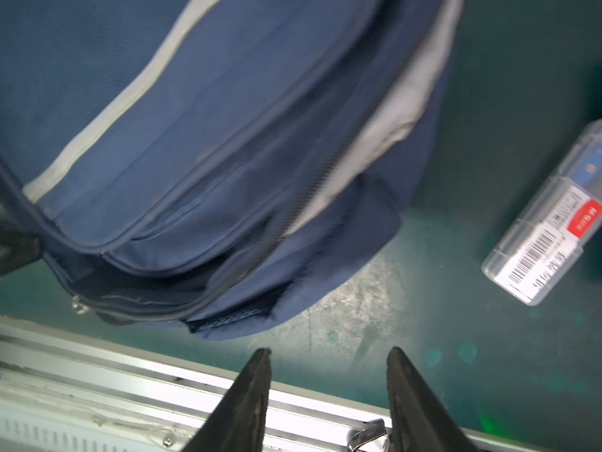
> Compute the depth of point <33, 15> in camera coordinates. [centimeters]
Approximately 13 centimeters.
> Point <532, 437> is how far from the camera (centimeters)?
Somewhere near 20 centimeters.
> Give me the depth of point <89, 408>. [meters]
Point <89, 408> sits about 0.29 meters away.
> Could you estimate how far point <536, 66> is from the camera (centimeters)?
The depth is 15 centimeters.
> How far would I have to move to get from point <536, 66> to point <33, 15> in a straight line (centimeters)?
About 29 centimeters.
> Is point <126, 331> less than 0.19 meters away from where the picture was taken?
no
